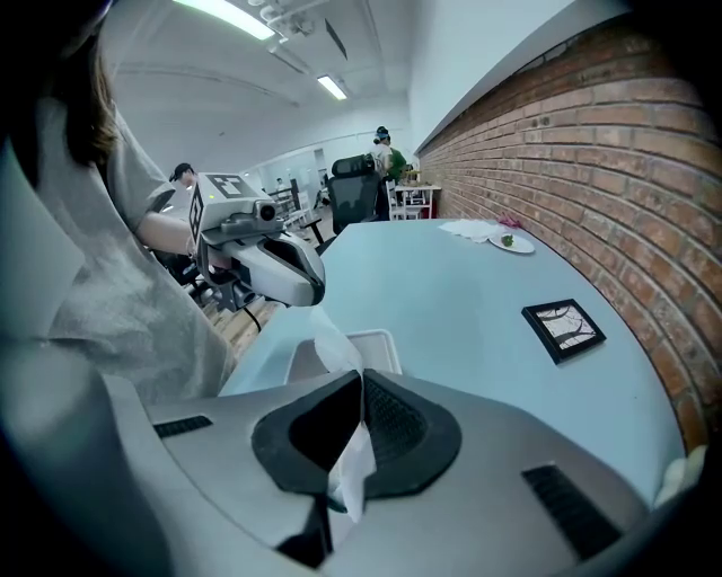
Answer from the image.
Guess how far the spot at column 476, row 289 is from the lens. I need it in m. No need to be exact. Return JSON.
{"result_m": 0.31}
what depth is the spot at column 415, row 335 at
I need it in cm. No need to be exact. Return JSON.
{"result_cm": 25}
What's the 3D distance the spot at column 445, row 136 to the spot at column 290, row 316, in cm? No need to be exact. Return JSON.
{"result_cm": 232}
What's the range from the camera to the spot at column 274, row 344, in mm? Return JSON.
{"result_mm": 276}
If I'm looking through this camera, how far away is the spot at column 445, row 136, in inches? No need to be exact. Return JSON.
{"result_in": 56}
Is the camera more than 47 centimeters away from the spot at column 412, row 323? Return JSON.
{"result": false}
